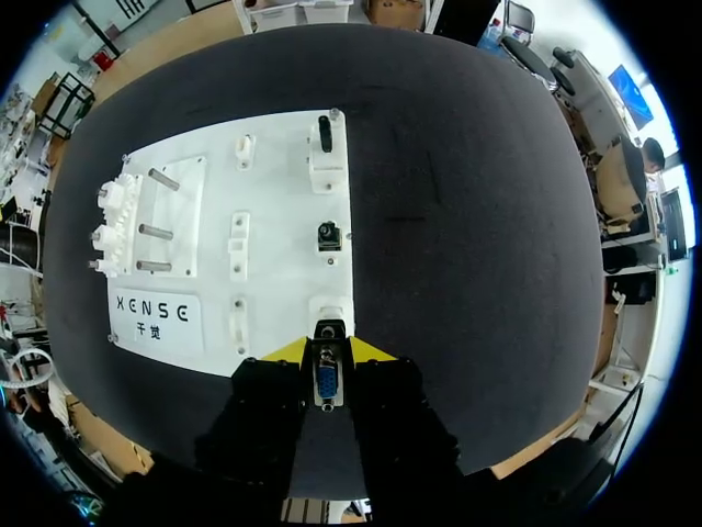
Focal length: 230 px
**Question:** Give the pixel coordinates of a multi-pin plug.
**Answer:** <326, 379>

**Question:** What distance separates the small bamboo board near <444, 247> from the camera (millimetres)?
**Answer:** I don't see any small bamboo board in this image.

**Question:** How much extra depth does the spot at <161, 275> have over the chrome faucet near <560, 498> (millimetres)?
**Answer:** I'd need a view that shows the chrome faucet, and this one doesn't.

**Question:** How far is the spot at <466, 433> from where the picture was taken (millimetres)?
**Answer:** Maybe 178 millimeters.

